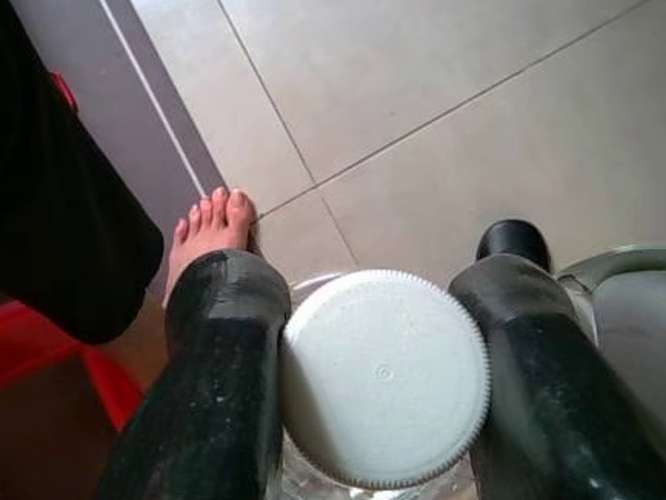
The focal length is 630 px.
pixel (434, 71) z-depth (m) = 0.670
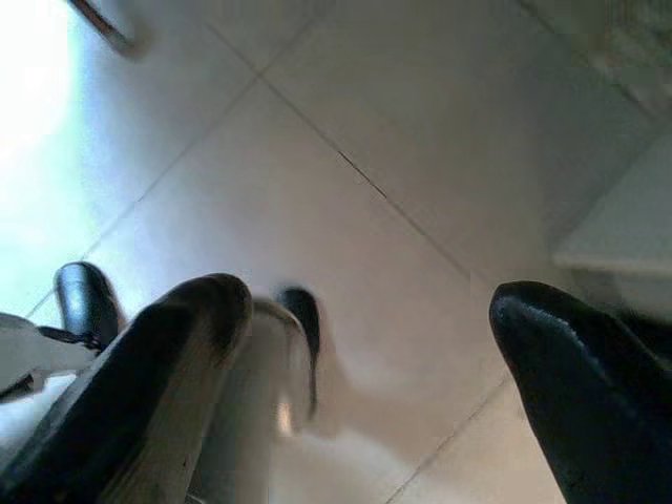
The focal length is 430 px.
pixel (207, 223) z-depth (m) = 0.632
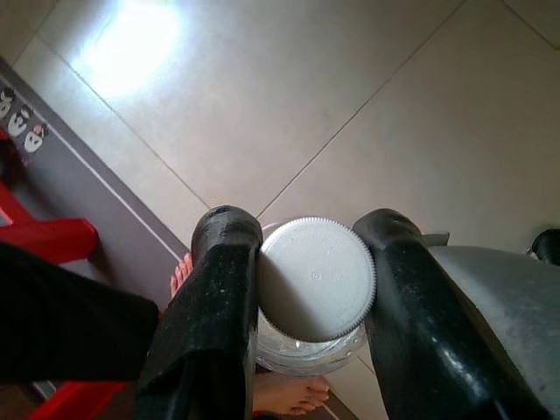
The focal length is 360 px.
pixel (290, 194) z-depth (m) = 0.679
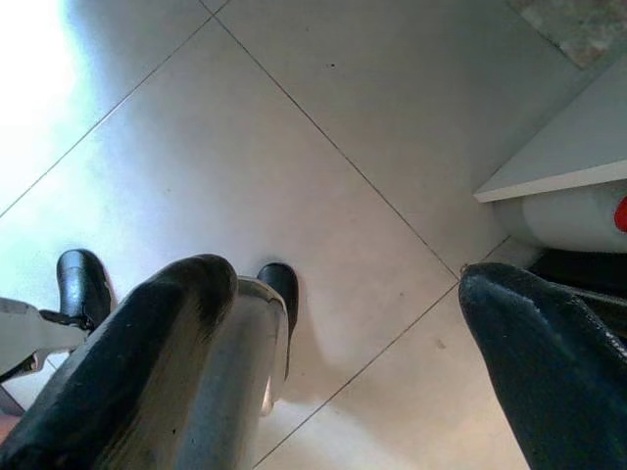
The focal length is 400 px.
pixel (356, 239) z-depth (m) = 0.636
